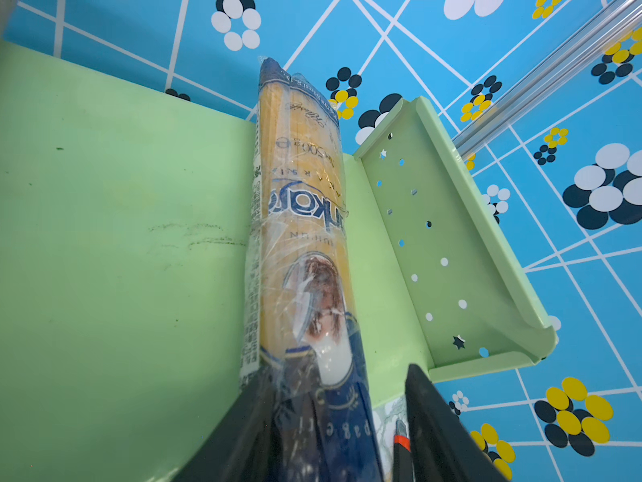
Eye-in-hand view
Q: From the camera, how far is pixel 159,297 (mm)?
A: 126
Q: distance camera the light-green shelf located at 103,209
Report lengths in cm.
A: 12.9
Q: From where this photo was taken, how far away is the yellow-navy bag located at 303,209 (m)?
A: 0.127
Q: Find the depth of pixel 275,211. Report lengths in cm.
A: 12.5
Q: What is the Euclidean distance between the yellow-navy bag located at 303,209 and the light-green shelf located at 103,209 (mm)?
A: 91
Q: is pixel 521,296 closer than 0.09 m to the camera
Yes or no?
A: no
